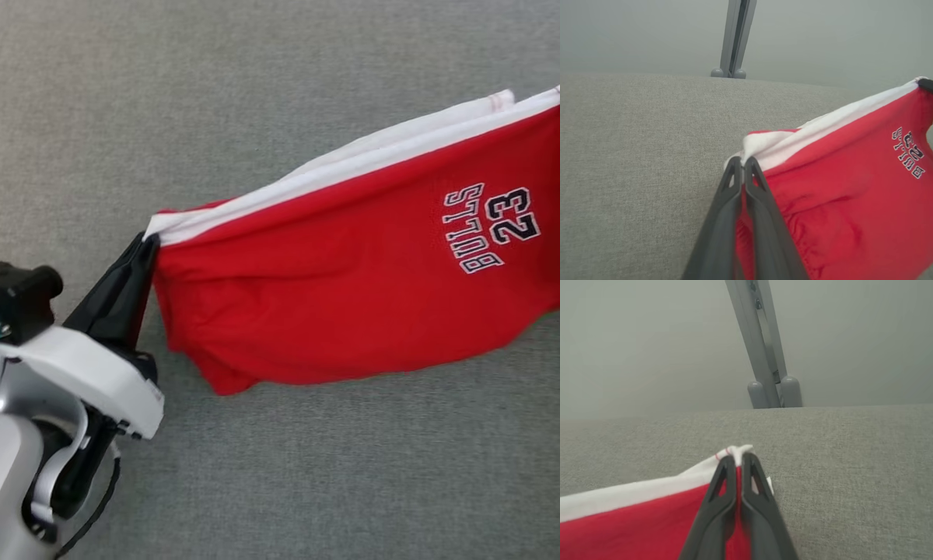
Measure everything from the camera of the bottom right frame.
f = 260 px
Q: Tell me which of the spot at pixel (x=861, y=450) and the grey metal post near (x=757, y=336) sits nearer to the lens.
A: The spot at pixel (x=861, y=450).
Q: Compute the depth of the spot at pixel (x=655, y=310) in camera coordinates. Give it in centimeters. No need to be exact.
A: Approximately 55 centimeters.
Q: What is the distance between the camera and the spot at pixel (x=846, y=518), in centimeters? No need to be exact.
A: Close to 16 centimeters.
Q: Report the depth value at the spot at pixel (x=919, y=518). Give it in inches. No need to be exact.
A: The camera is 6 inches from the spot at pixel (x=919, y=518).
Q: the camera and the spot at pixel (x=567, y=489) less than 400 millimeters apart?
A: Yes
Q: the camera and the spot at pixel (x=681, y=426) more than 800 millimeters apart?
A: No
